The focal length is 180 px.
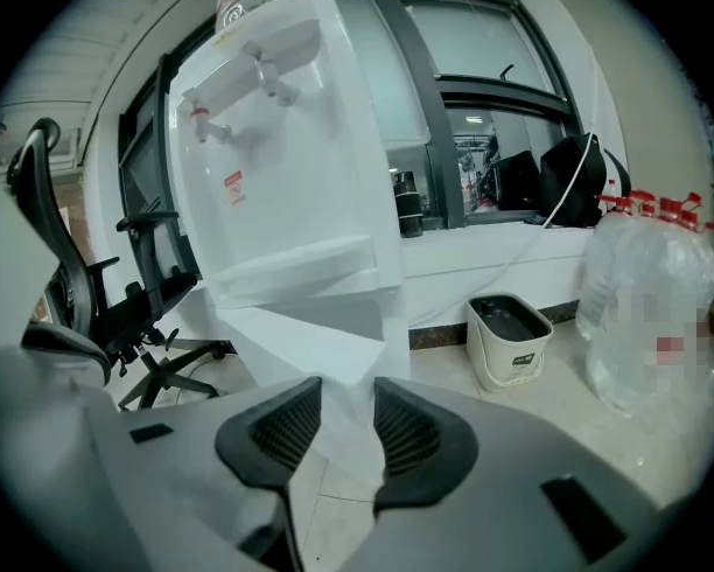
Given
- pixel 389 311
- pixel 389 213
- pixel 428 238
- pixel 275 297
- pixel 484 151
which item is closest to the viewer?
pixel 389 213

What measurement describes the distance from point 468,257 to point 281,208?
50.6cm

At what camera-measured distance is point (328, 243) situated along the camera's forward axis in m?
0.19

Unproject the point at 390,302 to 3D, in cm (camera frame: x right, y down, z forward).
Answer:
(4.4, 2.3, 23.4)

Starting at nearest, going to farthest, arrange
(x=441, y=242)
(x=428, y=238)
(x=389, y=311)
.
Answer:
(x=389, y=311), (x=441, y=242), (x=428, y=238)

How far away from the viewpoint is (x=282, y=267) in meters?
0.17

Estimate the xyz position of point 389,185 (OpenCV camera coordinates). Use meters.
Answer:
(0.030, -0.094, 0.151)

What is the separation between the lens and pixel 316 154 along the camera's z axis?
0.17 metres

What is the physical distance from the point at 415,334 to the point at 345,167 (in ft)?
1.81

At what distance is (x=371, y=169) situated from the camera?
147 mm

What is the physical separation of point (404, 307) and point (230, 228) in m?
0.27

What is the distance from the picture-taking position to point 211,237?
0.695 ft

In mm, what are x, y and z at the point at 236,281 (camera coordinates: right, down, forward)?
(-144, -5, 187)

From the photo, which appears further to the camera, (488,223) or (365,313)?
(488,223)

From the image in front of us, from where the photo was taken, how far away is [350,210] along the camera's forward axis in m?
0.19

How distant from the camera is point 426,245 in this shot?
492 mm

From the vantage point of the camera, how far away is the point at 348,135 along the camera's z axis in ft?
0.51

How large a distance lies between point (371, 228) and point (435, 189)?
0.72m

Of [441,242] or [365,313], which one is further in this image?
[441,242]

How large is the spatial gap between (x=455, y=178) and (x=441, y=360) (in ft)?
2.25

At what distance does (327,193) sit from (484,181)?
1296mm

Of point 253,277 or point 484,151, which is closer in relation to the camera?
point 253,277

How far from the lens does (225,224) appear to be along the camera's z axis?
214 mm
